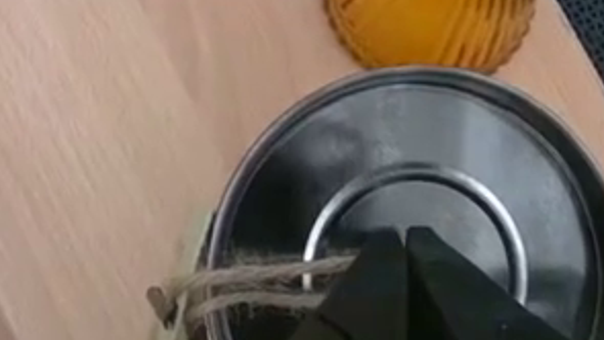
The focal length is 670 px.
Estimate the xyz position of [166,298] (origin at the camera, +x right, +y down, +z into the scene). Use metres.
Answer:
(-0.040, 0.038, 0.200)

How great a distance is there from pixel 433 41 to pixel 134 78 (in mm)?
90

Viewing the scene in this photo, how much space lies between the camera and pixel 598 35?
0.535 metres

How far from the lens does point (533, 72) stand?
0.207 metres

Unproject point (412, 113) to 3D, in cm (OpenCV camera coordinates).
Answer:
(2.3, -1.2, 13.7)

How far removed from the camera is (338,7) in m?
0.200

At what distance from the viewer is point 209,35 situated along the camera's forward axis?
0.206 meters

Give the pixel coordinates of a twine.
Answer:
(242, 281)

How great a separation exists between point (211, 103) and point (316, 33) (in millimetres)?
39

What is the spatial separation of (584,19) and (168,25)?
43.8cm

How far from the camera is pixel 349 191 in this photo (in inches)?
5.46

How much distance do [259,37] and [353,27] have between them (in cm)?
3.0

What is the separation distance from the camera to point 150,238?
0.662 ft

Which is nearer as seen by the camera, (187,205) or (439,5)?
(439,5)

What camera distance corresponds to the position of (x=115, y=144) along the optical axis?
0.666 ft

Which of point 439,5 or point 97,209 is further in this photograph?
point 97,209

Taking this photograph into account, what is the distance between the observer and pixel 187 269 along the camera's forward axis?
0.660ft
